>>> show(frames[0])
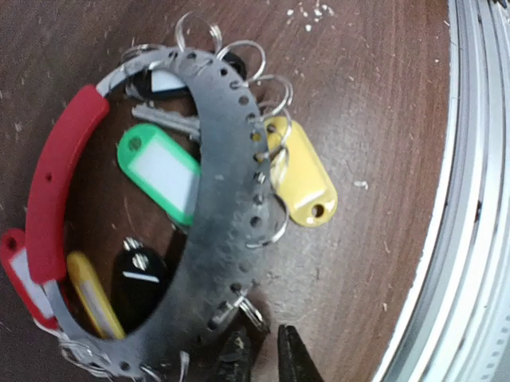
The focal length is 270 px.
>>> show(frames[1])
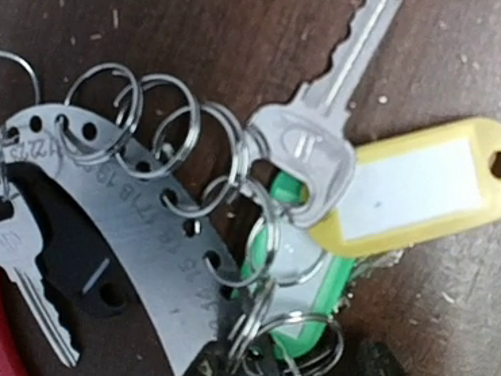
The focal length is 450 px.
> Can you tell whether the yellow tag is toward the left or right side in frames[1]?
Right.
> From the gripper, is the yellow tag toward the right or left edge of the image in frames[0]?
Left.
